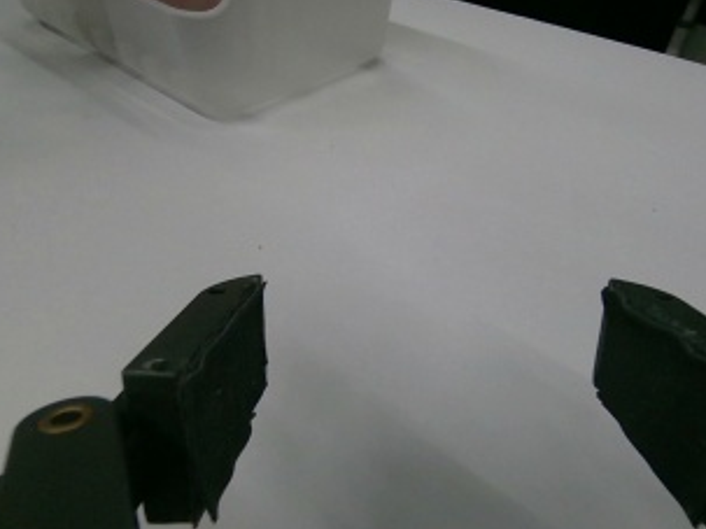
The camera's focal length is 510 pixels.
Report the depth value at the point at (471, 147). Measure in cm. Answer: The point at (471, 147) sits about 24.1 centimeters away.
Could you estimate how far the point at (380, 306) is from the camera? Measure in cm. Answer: Its depth is about 16.6 centimeters.
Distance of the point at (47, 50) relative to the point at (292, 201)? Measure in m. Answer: Somewhere around 0.221 meters.
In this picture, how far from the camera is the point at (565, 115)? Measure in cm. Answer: Around 26.8 centimeters.
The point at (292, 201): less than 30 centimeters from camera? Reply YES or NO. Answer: YES
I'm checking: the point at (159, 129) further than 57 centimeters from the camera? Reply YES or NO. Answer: NO
